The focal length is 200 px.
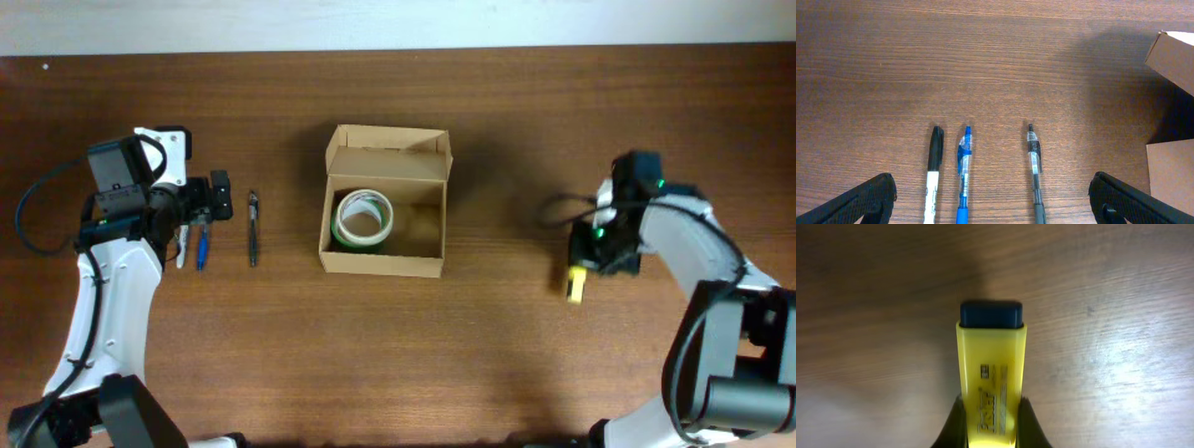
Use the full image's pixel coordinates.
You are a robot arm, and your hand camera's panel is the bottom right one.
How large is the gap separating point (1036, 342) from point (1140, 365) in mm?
62

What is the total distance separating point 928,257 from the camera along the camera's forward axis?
0.355 ft

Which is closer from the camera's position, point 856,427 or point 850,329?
point 850,329

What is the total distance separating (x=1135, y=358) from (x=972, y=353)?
0.10 metres

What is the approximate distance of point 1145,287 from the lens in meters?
0.10

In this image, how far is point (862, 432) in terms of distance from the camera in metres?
0.17

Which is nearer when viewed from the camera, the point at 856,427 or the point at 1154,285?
the point at 1154,285

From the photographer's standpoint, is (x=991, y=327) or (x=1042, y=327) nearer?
(x=991, y=327)

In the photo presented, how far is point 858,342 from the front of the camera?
137 millimetres

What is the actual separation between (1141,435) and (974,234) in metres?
0.17

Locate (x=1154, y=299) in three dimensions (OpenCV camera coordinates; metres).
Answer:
(0.082, -0.018, 0.102)

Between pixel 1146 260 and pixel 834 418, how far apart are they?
0.25 m

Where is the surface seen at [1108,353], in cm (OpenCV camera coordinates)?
(6.7, 1.1, 11.7)

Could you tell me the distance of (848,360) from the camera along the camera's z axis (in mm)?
144

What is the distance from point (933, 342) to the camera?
12.9cm

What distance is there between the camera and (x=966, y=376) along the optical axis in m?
0.08

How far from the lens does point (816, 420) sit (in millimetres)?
177
